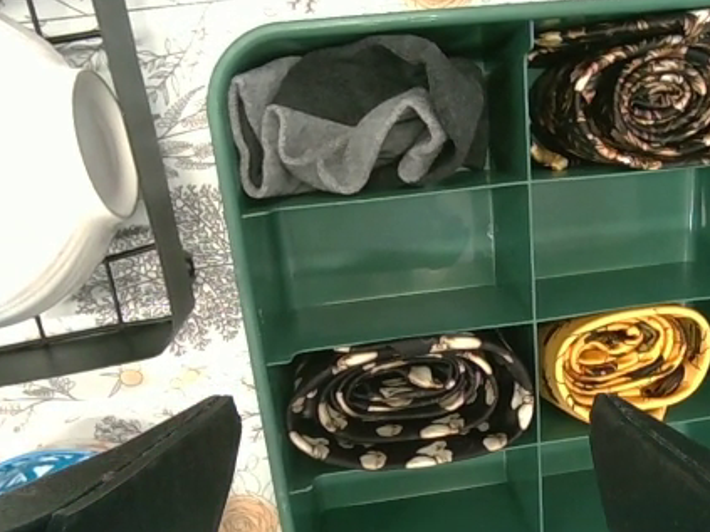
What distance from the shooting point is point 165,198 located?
294 millimetres

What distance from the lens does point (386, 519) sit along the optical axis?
1.134 ft

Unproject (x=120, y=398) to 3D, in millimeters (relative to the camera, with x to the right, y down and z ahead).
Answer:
(-121, 69, 347)

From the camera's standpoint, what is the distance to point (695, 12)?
23.6 centimetres

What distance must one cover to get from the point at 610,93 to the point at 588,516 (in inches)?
8.12

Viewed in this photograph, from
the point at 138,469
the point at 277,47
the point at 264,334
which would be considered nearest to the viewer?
the point at 138,469

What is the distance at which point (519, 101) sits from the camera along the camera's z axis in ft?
0.851

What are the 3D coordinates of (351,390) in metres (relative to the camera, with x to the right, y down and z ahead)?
(-0.001, 0.059, 0.309)

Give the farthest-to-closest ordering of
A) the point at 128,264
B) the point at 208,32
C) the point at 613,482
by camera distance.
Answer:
the point at 128,264, the point at 208,32, the point at 613,482

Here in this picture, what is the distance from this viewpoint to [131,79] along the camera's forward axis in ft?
0.909

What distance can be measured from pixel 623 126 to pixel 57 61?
0.217 m

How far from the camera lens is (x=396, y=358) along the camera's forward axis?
1.002 feet

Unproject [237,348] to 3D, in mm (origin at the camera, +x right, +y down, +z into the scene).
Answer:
(-60, 43, 345)

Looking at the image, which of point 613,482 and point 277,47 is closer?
point 613,482

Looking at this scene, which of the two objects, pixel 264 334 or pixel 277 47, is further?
pixel 264 334

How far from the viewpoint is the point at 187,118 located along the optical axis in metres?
0.320

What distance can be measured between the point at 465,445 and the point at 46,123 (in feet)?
0.667

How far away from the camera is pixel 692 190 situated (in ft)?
1.091

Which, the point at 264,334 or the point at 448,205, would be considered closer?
the point at 264,334

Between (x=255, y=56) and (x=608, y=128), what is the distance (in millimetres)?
147

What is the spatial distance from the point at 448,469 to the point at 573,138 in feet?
0.636

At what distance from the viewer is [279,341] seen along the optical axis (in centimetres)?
28.6

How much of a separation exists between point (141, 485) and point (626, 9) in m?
0.225
